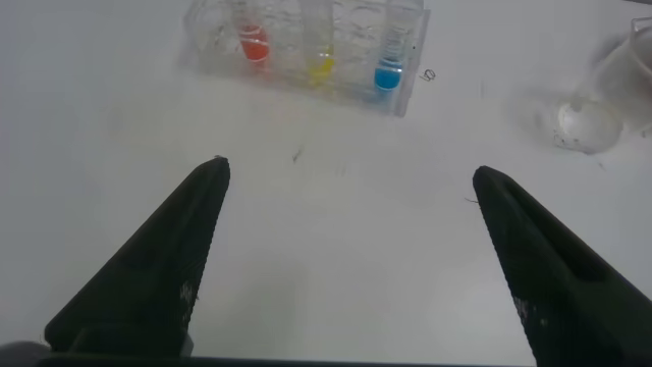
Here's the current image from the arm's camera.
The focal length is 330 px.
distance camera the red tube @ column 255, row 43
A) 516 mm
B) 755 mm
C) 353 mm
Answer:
C
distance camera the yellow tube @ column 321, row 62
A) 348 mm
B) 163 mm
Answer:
A
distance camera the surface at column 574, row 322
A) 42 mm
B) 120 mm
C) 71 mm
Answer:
C
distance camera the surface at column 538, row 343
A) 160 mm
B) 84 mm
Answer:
B
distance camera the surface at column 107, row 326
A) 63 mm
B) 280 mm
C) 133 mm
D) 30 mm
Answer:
A
